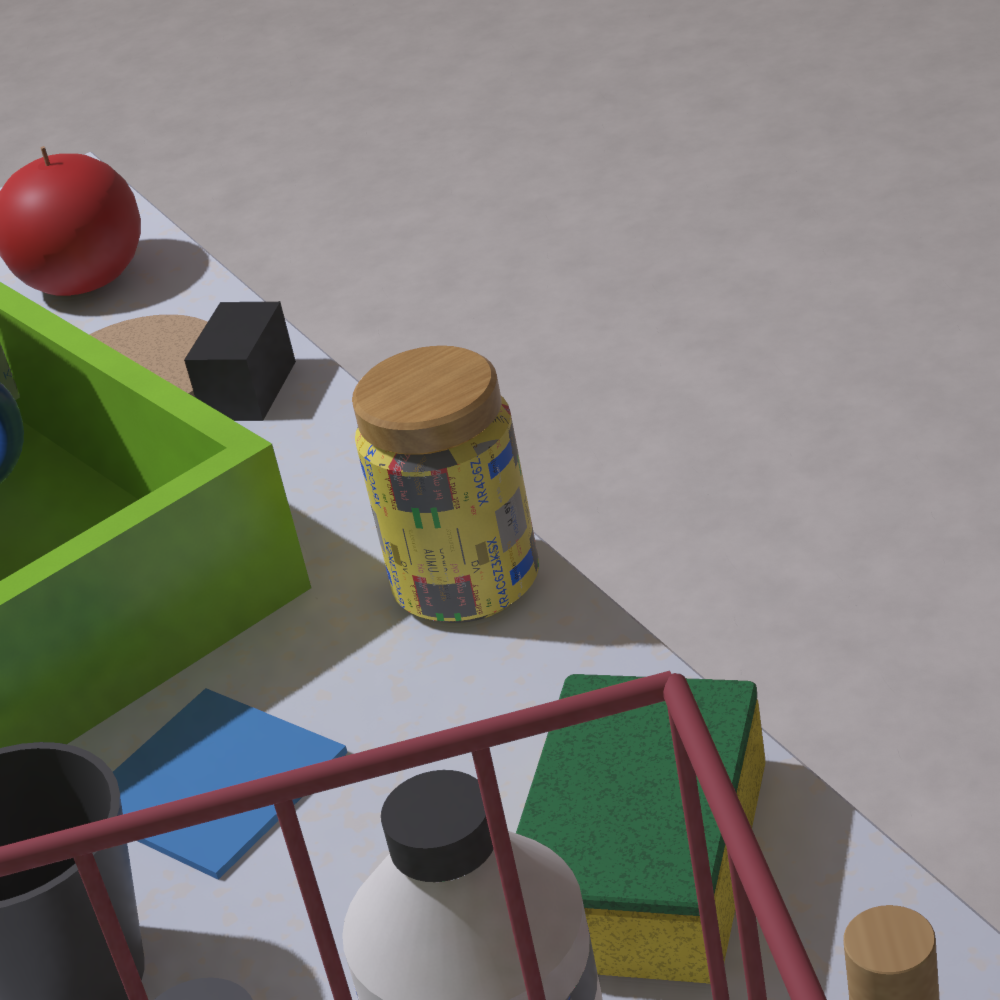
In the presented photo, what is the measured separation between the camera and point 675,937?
0.697 m

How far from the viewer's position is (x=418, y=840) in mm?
581

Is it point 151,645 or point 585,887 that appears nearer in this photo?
point 585,887

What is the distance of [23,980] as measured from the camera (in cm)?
70.9

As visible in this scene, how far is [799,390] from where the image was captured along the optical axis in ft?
7.474

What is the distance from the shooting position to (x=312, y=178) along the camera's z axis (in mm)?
2856

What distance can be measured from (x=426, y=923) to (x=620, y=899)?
12.0 centimetres

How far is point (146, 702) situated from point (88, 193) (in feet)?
1.141

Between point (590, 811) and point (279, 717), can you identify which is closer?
point (590, 811)

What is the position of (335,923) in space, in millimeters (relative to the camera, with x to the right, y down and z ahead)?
(-57, 148, 758)

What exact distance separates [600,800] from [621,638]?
136mm

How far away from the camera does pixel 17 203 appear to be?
111.5 cm

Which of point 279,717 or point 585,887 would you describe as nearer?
point 585,887

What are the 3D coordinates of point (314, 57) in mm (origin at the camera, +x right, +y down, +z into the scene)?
(-271, -646, 3168)

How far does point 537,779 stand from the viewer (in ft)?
2.438

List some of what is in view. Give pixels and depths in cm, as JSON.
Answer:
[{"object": "block", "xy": [241, 359], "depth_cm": 100.8}, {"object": "tile", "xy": [211, 761], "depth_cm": 83.2}]

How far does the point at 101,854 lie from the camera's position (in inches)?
27.48

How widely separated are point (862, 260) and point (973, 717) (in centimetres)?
77.4
